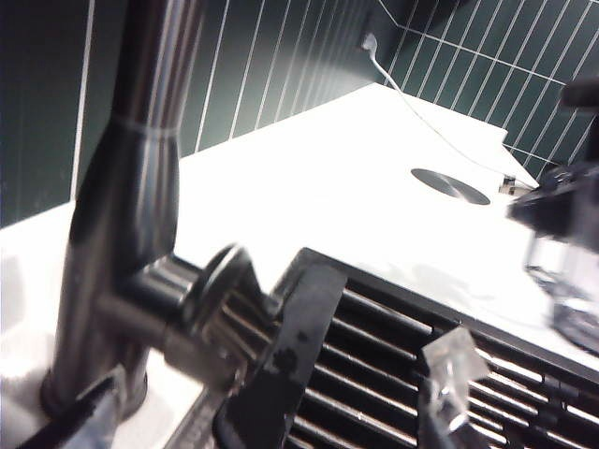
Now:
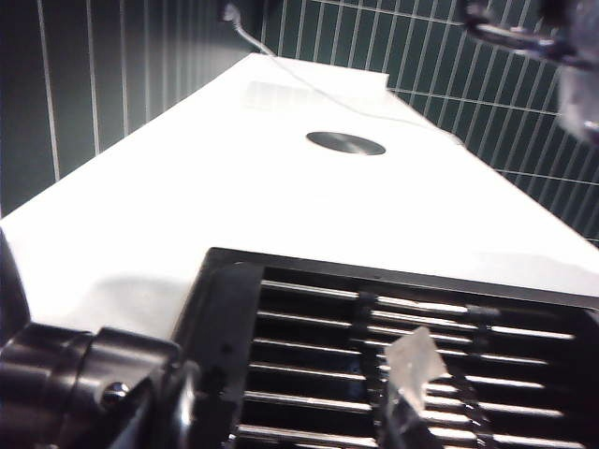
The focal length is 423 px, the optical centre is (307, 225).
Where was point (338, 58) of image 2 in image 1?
[459, 105]
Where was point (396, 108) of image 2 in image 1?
[508, 163]
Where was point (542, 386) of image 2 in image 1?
out of view
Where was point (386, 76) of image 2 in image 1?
[505, 132]
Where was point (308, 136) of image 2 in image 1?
[413, 171]
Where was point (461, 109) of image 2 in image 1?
hidden
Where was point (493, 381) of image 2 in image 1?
out of view
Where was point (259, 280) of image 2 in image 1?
[341, 287]
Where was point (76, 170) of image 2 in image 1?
[211, 150]
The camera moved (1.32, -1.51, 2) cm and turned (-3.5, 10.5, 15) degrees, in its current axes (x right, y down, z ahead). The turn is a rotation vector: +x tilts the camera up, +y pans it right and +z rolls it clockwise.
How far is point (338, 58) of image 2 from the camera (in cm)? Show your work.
Same point in image 1: (459, 105)
Lens distortion: small
Without the rotation = (459, 105) rotated by (3.5, -10.5, -15) degrees = (341, 57)
Shift in x = 341 - 338 = 3 px, too small to triangulate
Depth by eye ≈ 181.8 cm
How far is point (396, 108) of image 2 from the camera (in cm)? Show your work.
Same point in image 1: (508, 163)
Lens distortion: small
Without the rotation = (508, 163) rotated by (3.5, -10.5, -15) degrees = (398, 103)
Shift in y = 103 - 108 = -5 px, too small to triangulate
Depth by eye ≈ 137.0 cm
